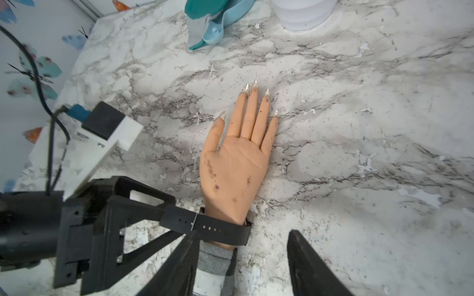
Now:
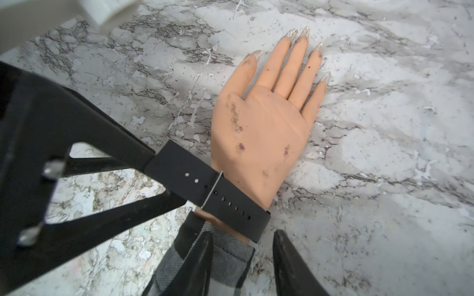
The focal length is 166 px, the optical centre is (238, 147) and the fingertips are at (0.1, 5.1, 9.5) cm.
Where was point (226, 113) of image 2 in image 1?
[205, 167]
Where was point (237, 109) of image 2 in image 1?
[211, 163]
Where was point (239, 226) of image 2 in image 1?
[220, 239]
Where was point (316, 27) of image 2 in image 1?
[268, 70]
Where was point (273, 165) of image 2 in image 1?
[240, 193]
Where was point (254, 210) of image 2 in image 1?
[229, 227]
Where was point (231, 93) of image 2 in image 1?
[206, 153]
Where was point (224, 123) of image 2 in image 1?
[204, 174]
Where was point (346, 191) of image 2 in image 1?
[305, 195]
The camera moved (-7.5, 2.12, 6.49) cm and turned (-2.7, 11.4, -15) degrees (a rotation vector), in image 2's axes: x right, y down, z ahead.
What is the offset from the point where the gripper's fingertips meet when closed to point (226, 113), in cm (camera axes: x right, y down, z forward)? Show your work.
Match in image 1: (205, 167)
Lens distortion: small
Corrected for the turn = (205, 167) rotated by (2.7, -11.4, 15) degrees = (166, 146)
Shift in x = 166 - 226 = -60 px
Pixels from centre = 166 - 238 = -72 px
Depth = (focal length * move right - pixels from centre * move ahead) / shift = (166 * (-7.5) - (-72) * 6.49) / (-60) = (-1245 - (-467.28)) / (-60) = -777.72 / (-60) = 13.0 cm
Right of the camera ≈ -0.9 cm
Down from the camera ≈ -2.4 cm
From the fingertips = (right, down, depth) - fingertips = (-0.9, -2.4, 13.0) - (0.1, 5.1, 9.5) = (-1.0, -7.5, 3.5) cm
Between the fingers? no
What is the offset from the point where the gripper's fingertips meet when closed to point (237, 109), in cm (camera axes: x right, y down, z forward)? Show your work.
Match in image 1: (211, 163)
Lens distortion: small
Corrected for the turn = (211, 163) rotated by (2.7, -11.4, 15) degrees = (174, 143)
Shift in x = 174 - 237 = -63 px
Pixels from centre = 174 - 238 = -64 px
Depth = (focal length * move right - pixels from centre * move ahead) / shift = (166 * (-7.5) - (-64) * 6.49) / (-63) = (-1245 - (-415.36)) / (-63) = -829.64 / (-63) = 13.2 cm
Right of the camera ≈ -0.1 cm
Down from the camera ≈ -2.8 cm
From the fingertips = (right, down, depth) - fingertips = (-0.1, -2.8, 13.2) - (0.1, 5.1, 9.5) = (-0.2, -7.9, 3.7) cm
Between the fingers? no
